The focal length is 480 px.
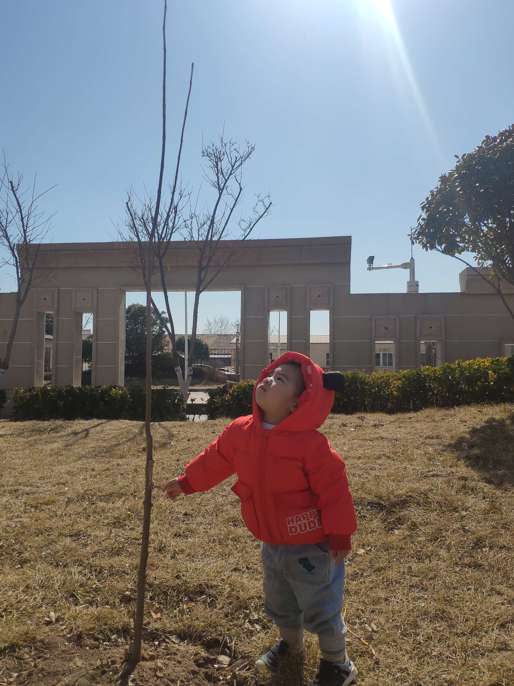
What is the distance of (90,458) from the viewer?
218 inches

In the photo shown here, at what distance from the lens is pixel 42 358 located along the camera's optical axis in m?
14.2

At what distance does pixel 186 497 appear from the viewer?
4141 millimetres

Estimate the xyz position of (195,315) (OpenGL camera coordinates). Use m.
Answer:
(-1.41, 0.63, -10.85)

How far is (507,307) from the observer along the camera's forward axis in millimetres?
7557

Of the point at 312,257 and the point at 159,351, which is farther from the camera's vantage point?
the point at 159,351

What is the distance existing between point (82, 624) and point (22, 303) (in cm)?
1263

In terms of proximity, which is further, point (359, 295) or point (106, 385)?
point (359, 295)

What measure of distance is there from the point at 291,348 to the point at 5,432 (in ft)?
25.7

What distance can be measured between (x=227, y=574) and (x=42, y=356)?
13.2 metres

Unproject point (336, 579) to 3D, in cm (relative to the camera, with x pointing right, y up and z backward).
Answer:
(31, -93, -188)

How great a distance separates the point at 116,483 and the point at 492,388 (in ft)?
18.8

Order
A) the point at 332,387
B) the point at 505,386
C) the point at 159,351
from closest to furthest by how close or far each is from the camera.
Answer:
the point at 332,387
the point at 505,386
the point at 159,351

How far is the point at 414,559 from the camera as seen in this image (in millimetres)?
3030

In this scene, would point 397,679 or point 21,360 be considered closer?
point 397,679

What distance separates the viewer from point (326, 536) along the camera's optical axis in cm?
186

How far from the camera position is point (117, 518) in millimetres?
3652

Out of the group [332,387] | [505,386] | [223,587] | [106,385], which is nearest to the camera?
[332,387]

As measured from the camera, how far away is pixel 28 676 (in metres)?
1.84

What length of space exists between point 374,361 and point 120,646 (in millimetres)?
11417

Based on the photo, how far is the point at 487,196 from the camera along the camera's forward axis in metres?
6.33

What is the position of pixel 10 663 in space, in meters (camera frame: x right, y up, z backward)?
(-0.98, -1.28, -1.89)

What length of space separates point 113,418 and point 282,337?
28.2 m
